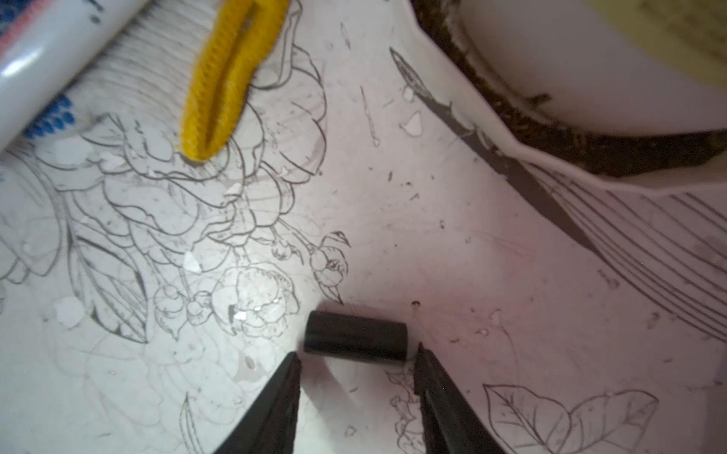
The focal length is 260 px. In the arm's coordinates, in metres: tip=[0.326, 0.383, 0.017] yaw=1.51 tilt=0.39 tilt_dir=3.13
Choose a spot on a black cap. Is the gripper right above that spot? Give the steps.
Black cap: pixel (356, 341)
Where the gripper would land: (354, 361)
Error right in the image ≈ 0.000 m
Error up in the image ≈ 0.012 m
Image right, in the arm's axes = (cos(yaw), sin(yaw)) = (cos(1.51), sin(1.51)) = (0.061, 0.998)
Image up, in the arm's axes = (-sin(yaw), cos(yaw)) = (-0.998, 0.061)
Move = error right · image right + error up · image up = 0.000 · (0.061, 0.998) + 0.012 · (-0.998, 0.061) = (-0.012, 0.001) m
New position = tip + move = (0.326, 0.383) + (-0.012, 0.001) = (0.314, 0.384) m
Length of the move = √((-0.012)² + 0.001²) = 0.012 m
Lined up (within 0.02 m)? 0.012 < 0.02, so yes
